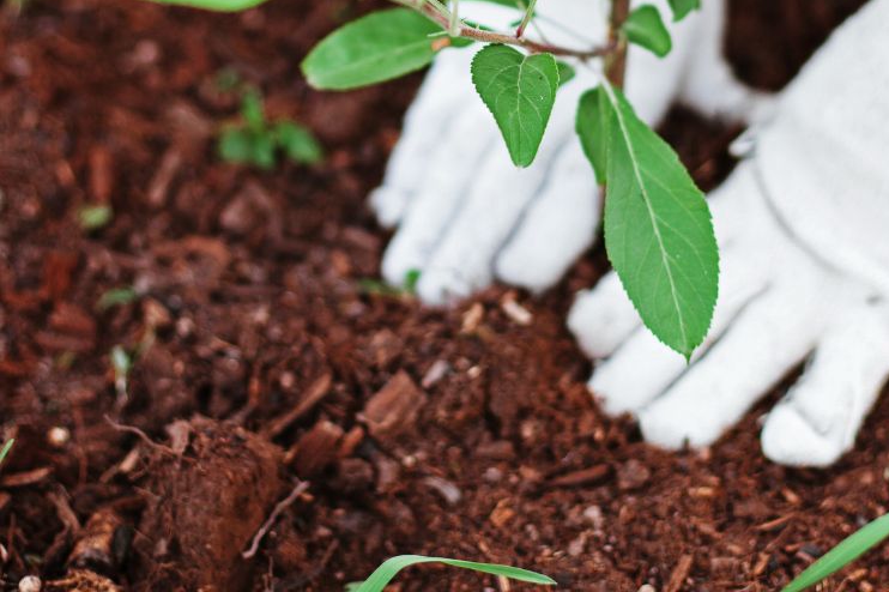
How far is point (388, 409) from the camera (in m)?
1.11
